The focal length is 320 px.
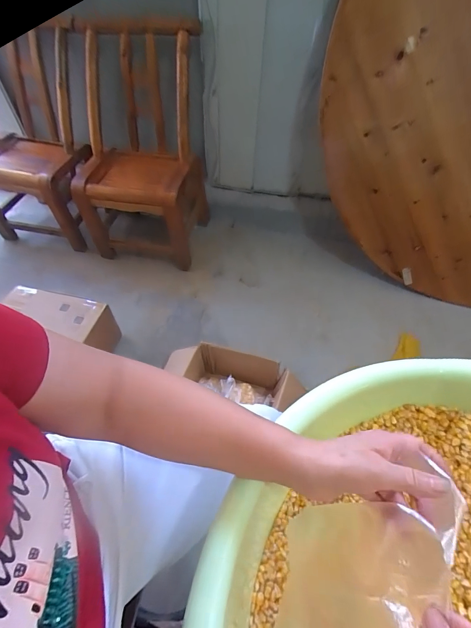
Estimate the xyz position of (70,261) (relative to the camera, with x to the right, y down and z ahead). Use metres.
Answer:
(-0.719, -0.228, 1.395)

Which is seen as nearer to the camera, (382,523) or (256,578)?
(382,523)

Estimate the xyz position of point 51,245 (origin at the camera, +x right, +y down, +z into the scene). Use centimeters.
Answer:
(-81.6, -30.4, 141.4)

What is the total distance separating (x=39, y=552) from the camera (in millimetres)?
202

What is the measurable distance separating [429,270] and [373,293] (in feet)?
0.66

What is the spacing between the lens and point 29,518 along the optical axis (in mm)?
201

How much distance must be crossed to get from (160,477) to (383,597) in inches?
10.06

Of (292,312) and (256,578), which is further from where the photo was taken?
(292,312)

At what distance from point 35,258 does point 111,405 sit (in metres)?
1.41

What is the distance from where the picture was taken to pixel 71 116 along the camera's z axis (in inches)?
52.93

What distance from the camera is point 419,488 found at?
25.6 cm

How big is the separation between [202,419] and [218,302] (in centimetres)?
99.7

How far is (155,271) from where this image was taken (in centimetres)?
138.2

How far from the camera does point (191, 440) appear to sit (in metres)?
0.31

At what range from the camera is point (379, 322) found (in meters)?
1.21

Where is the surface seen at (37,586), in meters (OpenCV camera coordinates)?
(-0.121, 0.167, 0.196)

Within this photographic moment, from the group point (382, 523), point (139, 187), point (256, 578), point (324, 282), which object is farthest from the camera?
point (324, 282)

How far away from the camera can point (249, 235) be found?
154.5 centimetres

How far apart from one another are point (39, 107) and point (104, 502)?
162.0 centimetres

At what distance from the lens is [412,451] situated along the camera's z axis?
0.29 m

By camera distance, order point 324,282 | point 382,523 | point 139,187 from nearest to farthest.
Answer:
1. point 382,523
2. point 139,187
3. point 324,282

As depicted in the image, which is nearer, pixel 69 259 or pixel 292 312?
pixel 292 312

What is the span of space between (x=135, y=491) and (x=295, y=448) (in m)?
0.22
